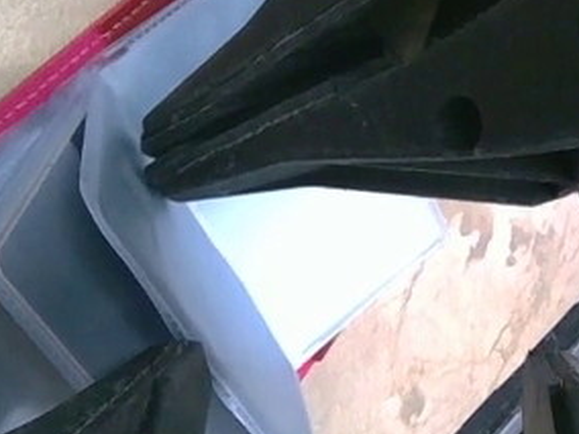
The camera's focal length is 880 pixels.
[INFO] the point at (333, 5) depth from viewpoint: 0.130 meters
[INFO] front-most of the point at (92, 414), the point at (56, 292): the point at (92, 414)
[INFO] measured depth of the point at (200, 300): 0.169 meters
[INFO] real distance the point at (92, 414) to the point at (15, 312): 0.044 meters
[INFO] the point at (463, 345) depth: 0.298 meters
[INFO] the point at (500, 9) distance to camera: 0.104 meters
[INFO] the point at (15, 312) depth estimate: 0.148 meters
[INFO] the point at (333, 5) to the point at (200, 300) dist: 0.065 meters
